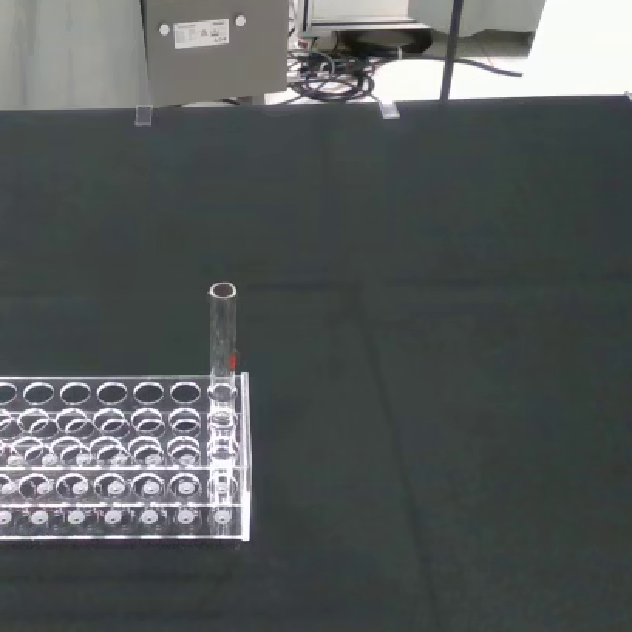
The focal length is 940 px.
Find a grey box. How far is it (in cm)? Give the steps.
Location: (217, 27)
Edge pixels: (146, 31), (286, 31)
Apparent size = 286 - 146 = 140 px
Real size ~ 27.0 cm
Distance from the camera = focal length * real size / apparent size = 940 * 27.0 / 140 = 181.3 cm
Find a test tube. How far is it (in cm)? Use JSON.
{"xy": [223, 351], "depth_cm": 57.7}
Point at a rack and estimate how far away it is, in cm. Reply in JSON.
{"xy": [47, 461], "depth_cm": 64.3}
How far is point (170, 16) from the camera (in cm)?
168.7
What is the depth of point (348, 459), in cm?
65.8
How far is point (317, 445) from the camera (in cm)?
66.8
